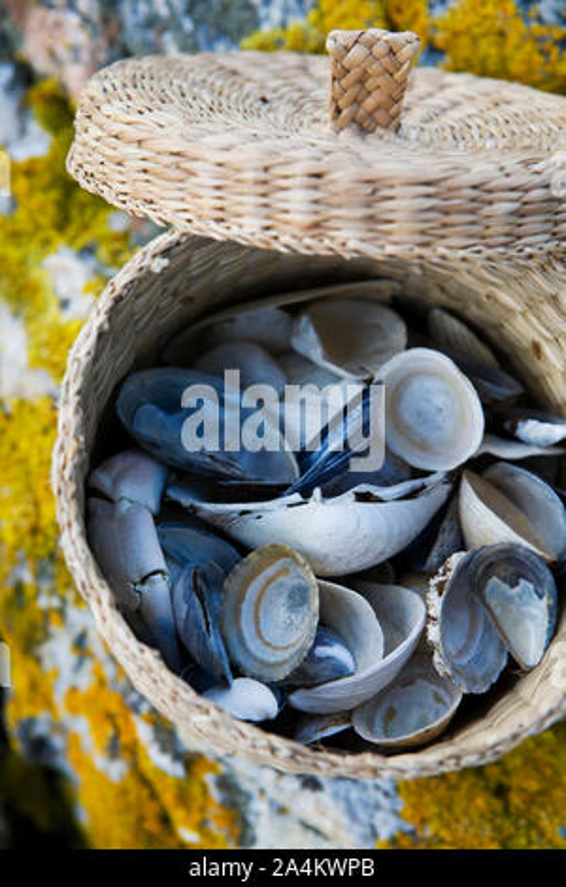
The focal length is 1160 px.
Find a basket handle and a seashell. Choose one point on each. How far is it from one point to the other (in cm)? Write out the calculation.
Basket handle: at (368, 78), depth ≈ 32.8 cm
Seashell: at (329, 523), depth ≈ 36.2 cm
Gap across the image ≈ 12.9 cm
Depth gap = 36.2 - 32.8 = 3.4 cm
Straight-line distance = √(gap across the image² + depth gap²) = √(12.9² + 3.4²) = 13.3 cm
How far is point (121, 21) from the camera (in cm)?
45.0
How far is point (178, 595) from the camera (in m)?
0.36
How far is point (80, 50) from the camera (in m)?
0.45
